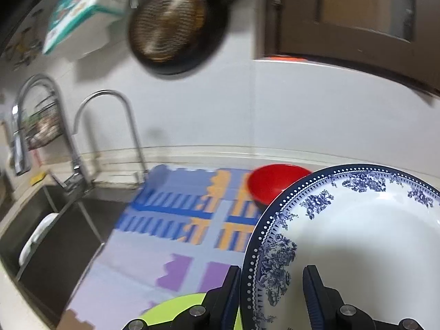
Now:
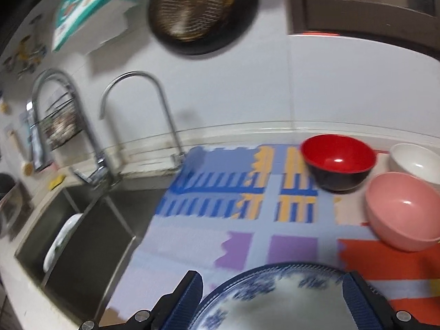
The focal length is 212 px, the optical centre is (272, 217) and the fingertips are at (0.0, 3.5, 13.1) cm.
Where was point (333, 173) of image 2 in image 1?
[269, 205]
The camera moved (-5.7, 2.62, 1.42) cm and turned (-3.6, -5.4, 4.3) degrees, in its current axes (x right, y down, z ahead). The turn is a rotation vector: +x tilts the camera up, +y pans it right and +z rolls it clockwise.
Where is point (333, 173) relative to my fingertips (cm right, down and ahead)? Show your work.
Same point in image 1: (269, 205)
Lens distortion: small
Corrected for the turn = (269, 205) rotated by (3.6, 5.4, -4.3) degrees = (288, 191)
Disparity in x = 288 − 333 = -45 px
Pixels from centre = 288 − 272 = 16 px
Depth = (focal length × move right − pixels from centre × move ahead) / disparity = (212 × (-5.7) − 16 × 1.42) / (-45) = (-1208.4 − 22.72) / (-45) = -1231.12 / (-45) = 27.4 cm
Right of the camera ≈ 8.1 cm
Down from the camera ≈ -6.0 cm
From the fingertips = (right, down, depth) − fingertips = (8.1, -6.0, 27.4) − (0.0, 3.5, 13.1) = (8.1, -9.5, 14.3) cm
Between the fingers? no
